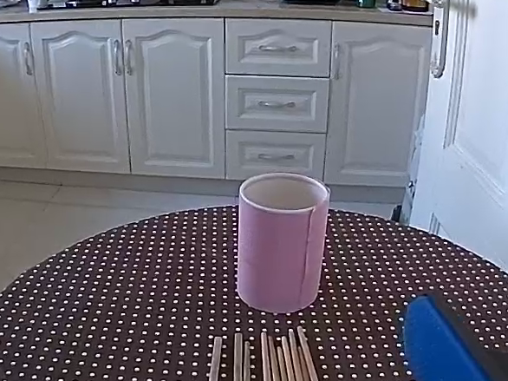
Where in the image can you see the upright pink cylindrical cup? column 281, row 253
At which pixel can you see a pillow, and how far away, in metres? I can't answer that: there isn't a pillow in the photo.
